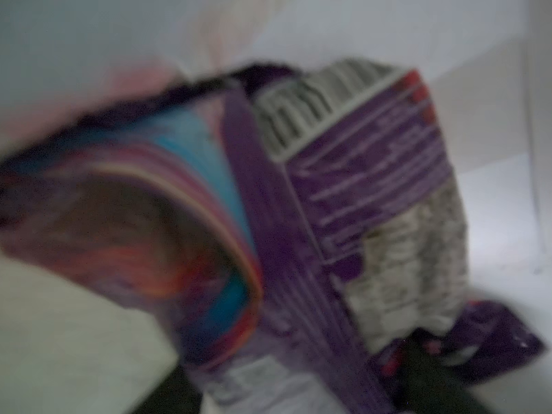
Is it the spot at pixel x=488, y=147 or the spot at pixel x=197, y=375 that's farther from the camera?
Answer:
spot at pixel x=488, y=147
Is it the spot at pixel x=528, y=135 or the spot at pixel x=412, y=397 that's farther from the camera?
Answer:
spot at pixel x=528, y=135
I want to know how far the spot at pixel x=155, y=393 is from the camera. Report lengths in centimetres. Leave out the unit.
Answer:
7.0
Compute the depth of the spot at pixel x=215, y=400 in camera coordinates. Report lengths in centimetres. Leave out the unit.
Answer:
6.2
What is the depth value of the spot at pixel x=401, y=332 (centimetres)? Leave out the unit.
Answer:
6.7
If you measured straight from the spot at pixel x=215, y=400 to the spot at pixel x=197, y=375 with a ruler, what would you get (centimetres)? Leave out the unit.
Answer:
2.1
